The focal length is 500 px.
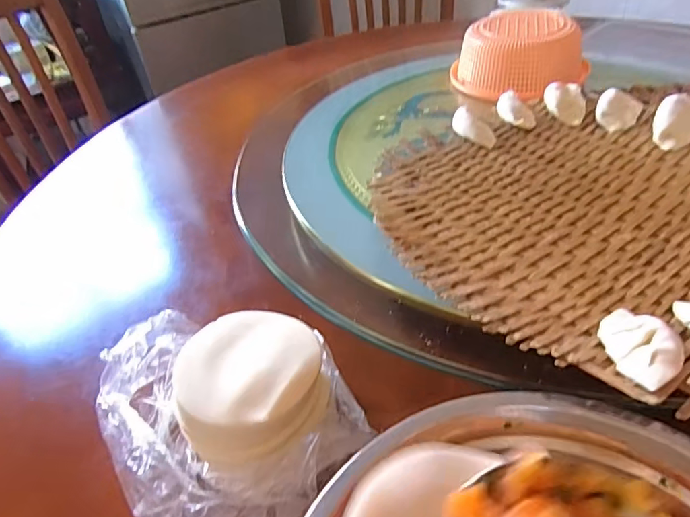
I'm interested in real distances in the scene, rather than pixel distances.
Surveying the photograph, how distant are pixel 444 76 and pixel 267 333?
49.7cm

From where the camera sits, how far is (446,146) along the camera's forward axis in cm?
51.6

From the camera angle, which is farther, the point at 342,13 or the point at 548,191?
the point at 342,13

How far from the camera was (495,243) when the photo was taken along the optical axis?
0.384 meters

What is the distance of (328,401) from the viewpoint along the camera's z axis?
1.074ft

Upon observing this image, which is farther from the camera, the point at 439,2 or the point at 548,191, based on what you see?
the point at 439,2

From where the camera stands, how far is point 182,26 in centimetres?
176.3

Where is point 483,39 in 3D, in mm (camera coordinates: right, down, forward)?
(174, -276, 620)

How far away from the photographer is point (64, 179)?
0.636 metres

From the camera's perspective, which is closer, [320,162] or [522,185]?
[522,185]

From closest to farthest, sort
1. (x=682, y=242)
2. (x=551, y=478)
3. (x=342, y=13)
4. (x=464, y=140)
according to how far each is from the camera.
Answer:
(x=551, y=478), (x=682, y=242), (x=464, y=140), (x=342, y=13)

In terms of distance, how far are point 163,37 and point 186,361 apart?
1.720m

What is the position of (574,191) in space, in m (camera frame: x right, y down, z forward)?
(0.207, -0.061, 0.445)

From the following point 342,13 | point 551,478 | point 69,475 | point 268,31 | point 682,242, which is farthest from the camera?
point 268,31

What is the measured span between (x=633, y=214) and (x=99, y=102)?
4.081ft

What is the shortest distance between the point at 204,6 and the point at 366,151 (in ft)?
5.375

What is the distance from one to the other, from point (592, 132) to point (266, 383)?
429mm

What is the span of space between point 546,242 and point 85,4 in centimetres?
184.7

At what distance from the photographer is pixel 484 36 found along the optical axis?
623 millimetres

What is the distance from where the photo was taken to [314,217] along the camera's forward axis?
0.466m

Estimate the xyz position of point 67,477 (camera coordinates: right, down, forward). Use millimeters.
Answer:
(-179, 142, 330)

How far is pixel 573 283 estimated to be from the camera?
34.4 centimetres

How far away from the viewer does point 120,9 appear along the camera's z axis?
1.725 metres
